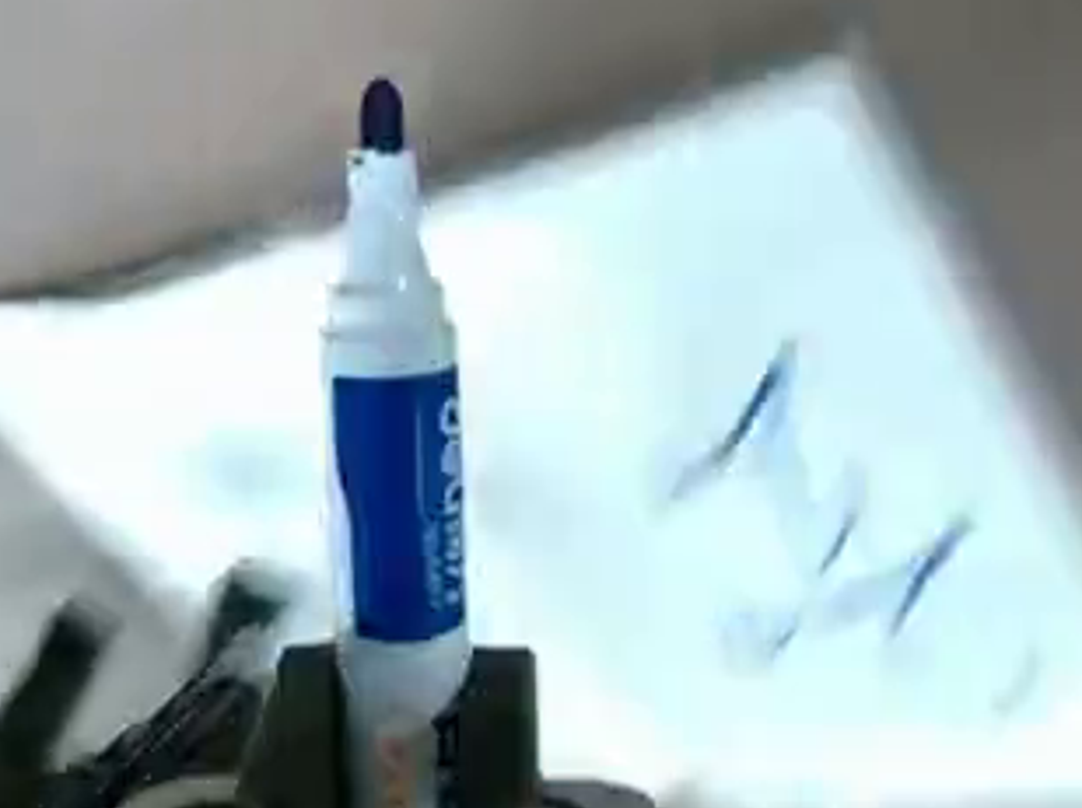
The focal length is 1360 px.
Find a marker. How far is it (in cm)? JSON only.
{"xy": [390, 341], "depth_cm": 13.5}
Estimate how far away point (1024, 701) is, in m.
0.32
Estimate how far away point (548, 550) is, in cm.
34.2
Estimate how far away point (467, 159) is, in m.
0.28
